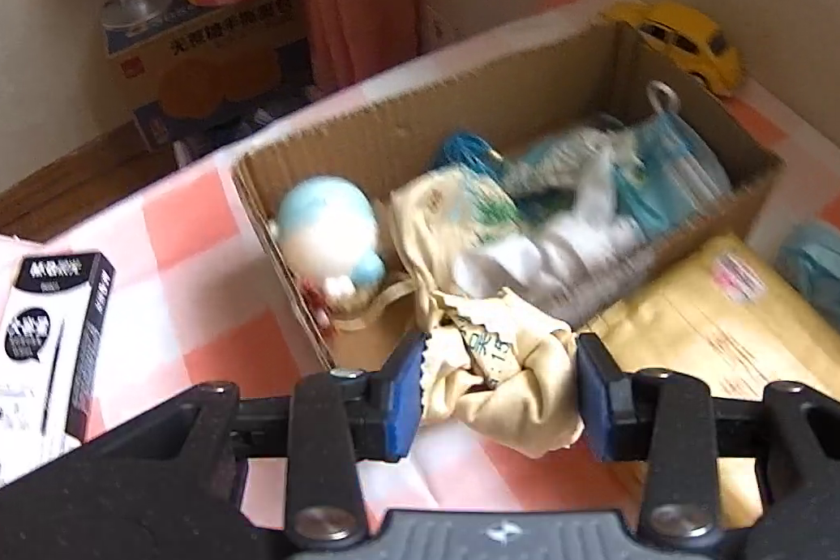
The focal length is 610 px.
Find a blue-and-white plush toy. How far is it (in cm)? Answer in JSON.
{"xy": [332, 233], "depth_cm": 24.8}
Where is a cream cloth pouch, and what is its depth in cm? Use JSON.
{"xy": [501, 379], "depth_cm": 14.1}
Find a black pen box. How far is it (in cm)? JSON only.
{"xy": [35, 362], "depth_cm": 24.0}
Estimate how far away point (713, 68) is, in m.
0.388
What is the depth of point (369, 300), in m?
0.263
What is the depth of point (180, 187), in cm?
34.1
